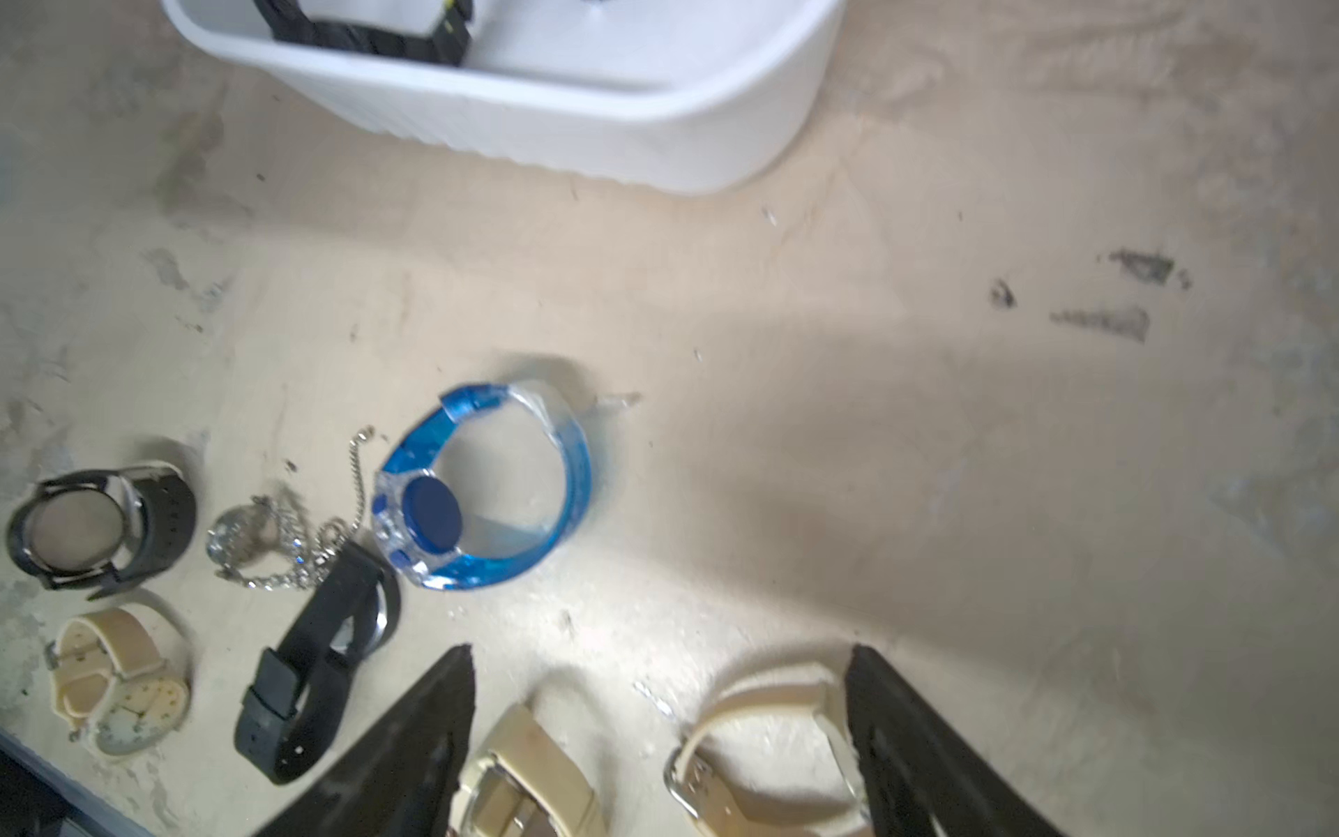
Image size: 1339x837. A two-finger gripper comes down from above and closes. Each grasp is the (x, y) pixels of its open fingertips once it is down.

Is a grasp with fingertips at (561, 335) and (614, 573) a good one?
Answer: No

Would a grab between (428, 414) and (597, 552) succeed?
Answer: Yes

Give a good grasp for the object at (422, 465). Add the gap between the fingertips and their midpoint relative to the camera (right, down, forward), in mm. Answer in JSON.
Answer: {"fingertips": [[494, 361], [509, 610]], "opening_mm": 90, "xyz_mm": [-62, 25, 183]}

